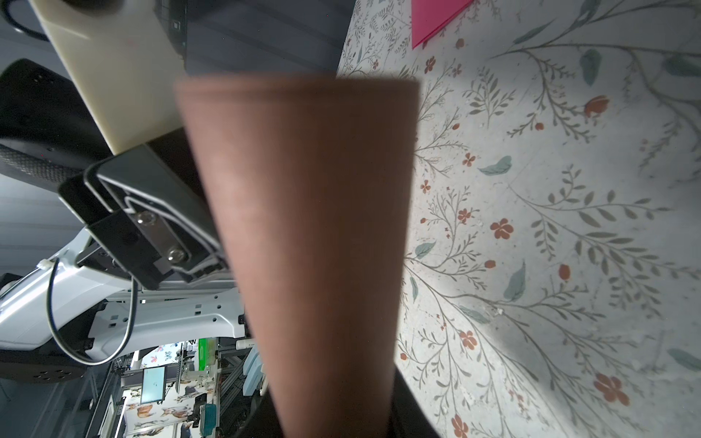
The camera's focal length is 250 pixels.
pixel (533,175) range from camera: 18 cm
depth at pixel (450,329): 23 cm
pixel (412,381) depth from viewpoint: 27 cm
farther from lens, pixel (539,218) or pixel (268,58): Pixel (268,58)
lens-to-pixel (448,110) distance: 26 cm
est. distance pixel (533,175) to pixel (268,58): 52 cm
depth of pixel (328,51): 55 cm
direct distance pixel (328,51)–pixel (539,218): 53 cm
